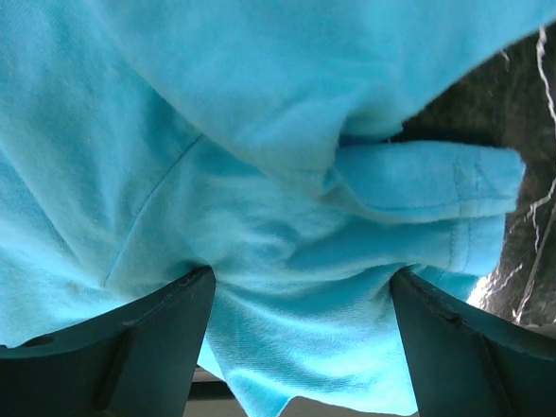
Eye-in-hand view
Prompt: how far forward must the claw go to be level with the cloth at (182, 134)
Measure in millimetres.
Response: 17 millimeters

Prompt: Tell me whether the cloth at (182, 134) is left or right of the end effector.
Response: Left

